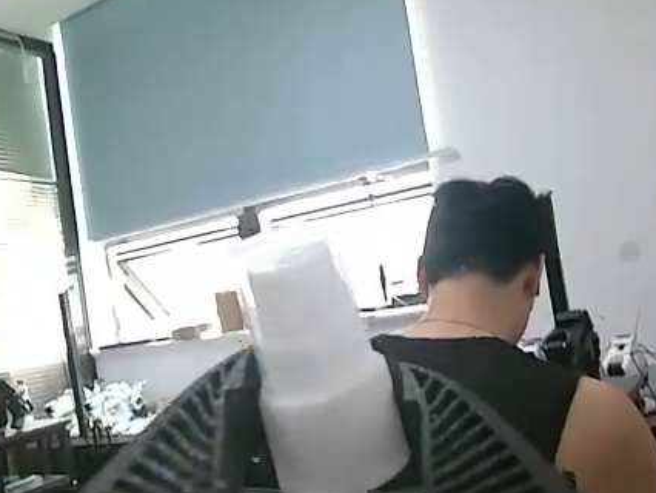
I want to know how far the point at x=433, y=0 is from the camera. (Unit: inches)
approximately 94.6 inches
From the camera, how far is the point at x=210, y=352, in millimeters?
approximately 3210 millimeters
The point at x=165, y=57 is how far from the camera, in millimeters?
approximately 3203 millimeters
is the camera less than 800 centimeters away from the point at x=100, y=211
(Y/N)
Y
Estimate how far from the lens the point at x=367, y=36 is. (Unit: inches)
approximately 101.8 inches
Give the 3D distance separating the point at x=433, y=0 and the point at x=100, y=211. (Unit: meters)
approximately 1.987 meters
